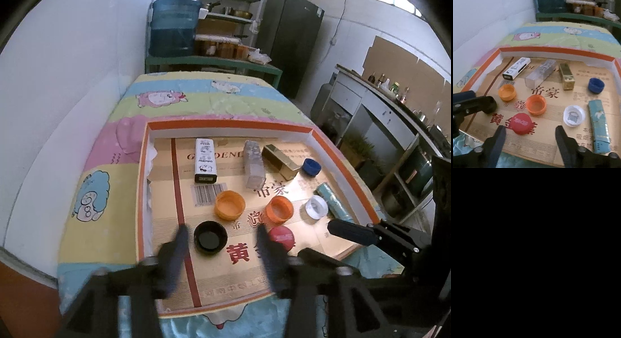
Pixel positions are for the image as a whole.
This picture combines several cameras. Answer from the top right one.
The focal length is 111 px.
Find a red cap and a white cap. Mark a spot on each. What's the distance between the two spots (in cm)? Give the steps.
Red cap: at (520, 123), depth ~ 14.8 cm
White cap: at (574, 116), depth ~ 14.5 cm
Gap in the image plane ~ 7.6 cm
Depth gap = 14.8 - 14.5 = 0.3 cm
Total distance = sqrt(gap in the image plane**2 + depth gap**2) = sqrt(7.6**2 + 0.3**2) = 7.6 cm
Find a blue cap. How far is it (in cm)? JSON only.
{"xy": [596, 85], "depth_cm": 17.0}
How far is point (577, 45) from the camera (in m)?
0.297
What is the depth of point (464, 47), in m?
0.267
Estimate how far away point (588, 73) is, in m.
0.205
